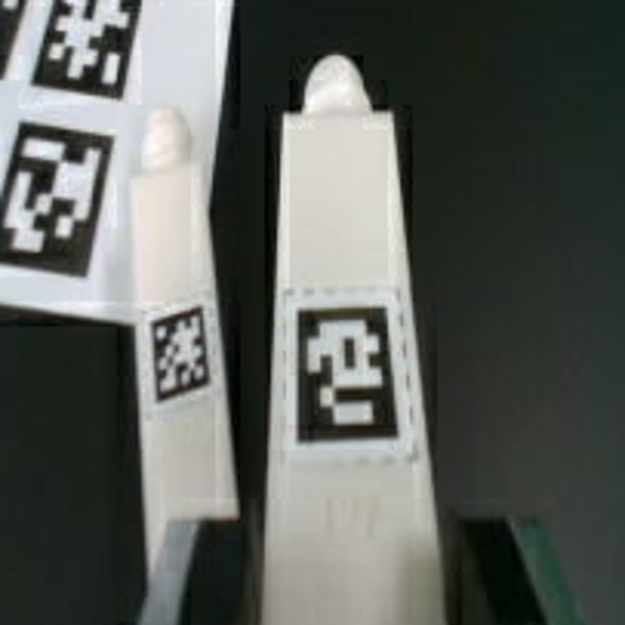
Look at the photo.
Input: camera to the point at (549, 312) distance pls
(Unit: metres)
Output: Its depth is about 0.237 metres.
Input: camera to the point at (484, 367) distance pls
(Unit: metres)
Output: Its depth is about 0.226 metres.
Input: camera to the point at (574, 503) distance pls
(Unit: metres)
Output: Its depth is about 0.210 metres.
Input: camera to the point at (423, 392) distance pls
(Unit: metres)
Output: Its depth is about 0.220 metres.
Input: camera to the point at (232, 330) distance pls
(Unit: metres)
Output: Its depth is about 0.222 metres.
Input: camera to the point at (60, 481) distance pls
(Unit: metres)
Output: Its depth is about 0.199 metres.
